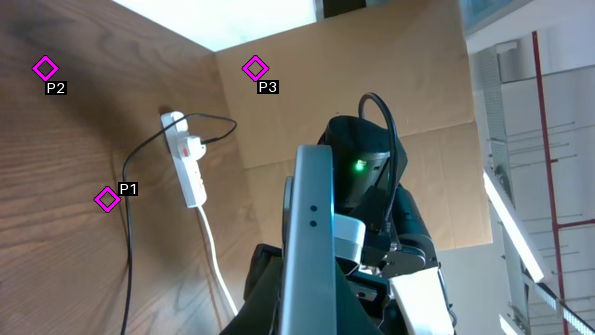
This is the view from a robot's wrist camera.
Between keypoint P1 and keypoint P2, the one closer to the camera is keypoint P2.
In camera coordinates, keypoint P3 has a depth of 101 centimeters.
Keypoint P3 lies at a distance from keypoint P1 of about 70 centimeters.
